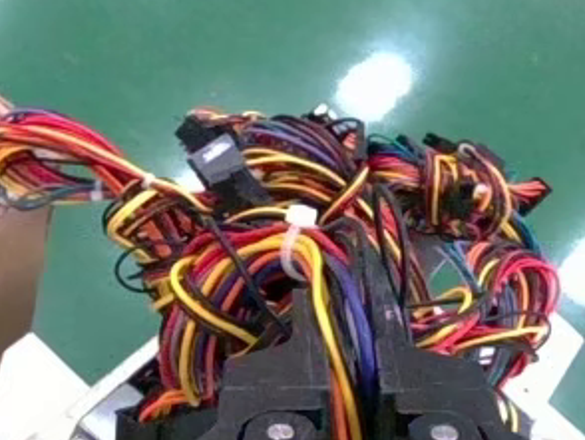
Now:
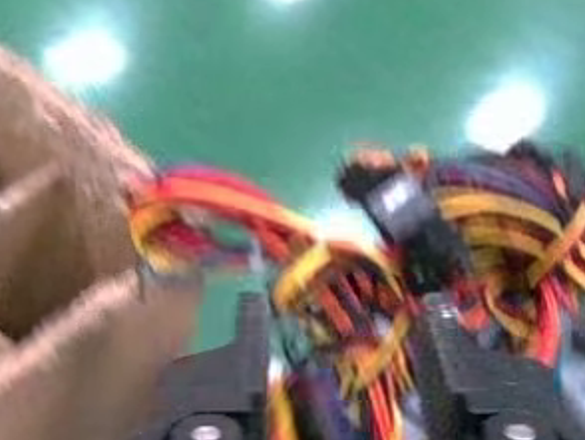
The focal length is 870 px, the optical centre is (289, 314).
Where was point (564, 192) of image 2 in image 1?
[351, 154]
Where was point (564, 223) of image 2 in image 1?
[348, 180]
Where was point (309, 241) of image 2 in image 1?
[139, 181]
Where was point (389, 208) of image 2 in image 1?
[207, 157]
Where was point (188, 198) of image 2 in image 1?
[36, 135]
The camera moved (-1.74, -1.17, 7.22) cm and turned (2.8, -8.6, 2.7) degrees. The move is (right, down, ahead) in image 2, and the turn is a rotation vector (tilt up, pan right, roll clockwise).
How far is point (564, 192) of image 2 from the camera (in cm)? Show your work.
Same point in image 1: (351, 154)
Lens distortion: small
With the camera's turn undone = (351, 154) rotated by (-2.8, 8.6, -2.7) degrees = (477, 189)
Shift in x = 477 − 564 = -87 px
Pixels from centre = 477 − 289 = 188 px
Depth = (focal length × move right − pixels from centre × move ahead) ÷ shift = (870 × (-1.74) − 188 × 7.22) ÷ (-87) = (-1513.8 − 1357.36) ÷ (-87) = -2871.16 ÷ (-87) = 33.0 cm
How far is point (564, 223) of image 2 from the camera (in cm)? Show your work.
Same point in image 1: (348, 180)
Lens distortion: small
With the camera's turn undone = (348, 180) rotated by (-2.8, 8.6, -2.7) degrees = (475, 215)
Shift in x = 475 − 564 = -89 px
Pixels from centre = 475 − 289 = 186 px
Depth = (focal length × move right − pixels from centre × move ahead) ÷ shift = (870 × (-1.74) − 186 × 7.22) ÷ (-89) = (-1513.8 − 1342.92) ÷ (-89) = -2856.72 ÷ (-89) = 32.1 cm
